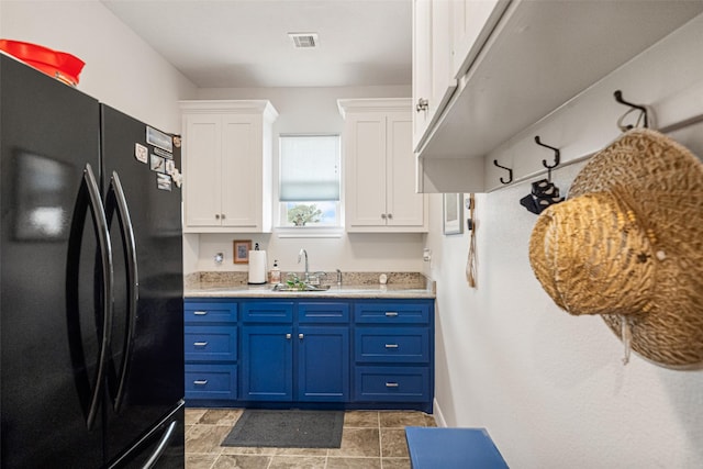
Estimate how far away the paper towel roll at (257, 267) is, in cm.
355.1
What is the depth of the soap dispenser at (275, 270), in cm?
362.7
